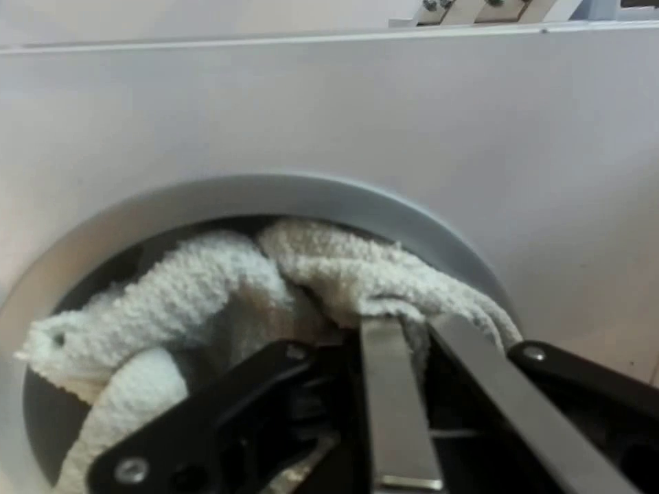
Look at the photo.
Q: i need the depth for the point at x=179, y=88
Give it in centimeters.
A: 11.0cm
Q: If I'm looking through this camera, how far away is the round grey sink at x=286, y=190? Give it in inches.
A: 4.8in
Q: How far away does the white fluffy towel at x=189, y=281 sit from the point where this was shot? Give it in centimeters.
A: 12.1cm
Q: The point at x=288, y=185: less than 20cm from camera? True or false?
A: true
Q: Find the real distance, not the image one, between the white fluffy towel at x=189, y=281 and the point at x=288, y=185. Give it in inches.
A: 1.3in
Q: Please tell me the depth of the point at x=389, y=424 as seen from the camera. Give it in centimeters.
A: 8.8cm
